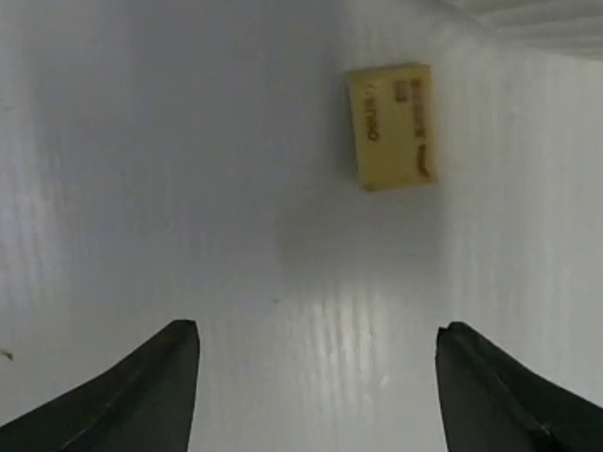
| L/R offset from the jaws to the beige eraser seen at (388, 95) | 0.019 m right. |
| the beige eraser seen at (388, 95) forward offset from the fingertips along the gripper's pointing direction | 0.063 m. |
